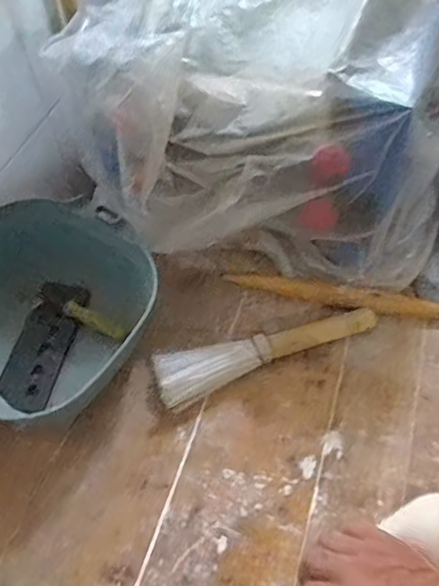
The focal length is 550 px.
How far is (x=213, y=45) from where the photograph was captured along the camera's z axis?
21.53 inches

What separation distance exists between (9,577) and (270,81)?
20.96 inches

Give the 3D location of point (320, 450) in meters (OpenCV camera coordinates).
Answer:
(0.101, 0.157, 0.556)

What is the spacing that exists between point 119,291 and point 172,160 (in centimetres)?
16.4

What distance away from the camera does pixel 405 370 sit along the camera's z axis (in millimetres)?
604

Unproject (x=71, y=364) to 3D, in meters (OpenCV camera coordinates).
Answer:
(-0.170, 0.081, 0.626)

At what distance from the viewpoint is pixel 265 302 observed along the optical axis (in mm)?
663

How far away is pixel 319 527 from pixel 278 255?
1.009ft

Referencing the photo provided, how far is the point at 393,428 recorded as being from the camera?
0.57 m

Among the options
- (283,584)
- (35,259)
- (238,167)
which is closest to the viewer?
(283,584)

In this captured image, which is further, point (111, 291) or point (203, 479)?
point (111, 291)

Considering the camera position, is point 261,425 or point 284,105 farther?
point 261,425

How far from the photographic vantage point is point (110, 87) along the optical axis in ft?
1.77

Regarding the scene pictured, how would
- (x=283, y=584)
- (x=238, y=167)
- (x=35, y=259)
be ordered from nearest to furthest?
(x=283, y=584)
(x=238, y=167)
(x=35, y=259)

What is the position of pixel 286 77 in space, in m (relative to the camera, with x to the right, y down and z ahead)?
(0.065, -0.211, 0.536)

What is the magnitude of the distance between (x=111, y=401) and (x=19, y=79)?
1.451 ft

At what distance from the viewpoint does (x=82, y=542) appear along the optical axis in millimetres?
525

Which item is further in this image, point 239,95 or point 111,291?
point 111,291

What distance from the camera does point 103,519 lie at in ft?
1.75

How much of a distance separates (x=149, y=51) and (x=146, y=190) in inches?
5.37

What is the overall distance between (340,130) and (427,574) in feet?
1.23

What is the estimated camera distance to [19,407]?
1.945 ft

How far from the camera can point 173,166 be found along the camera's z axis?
57.6cm
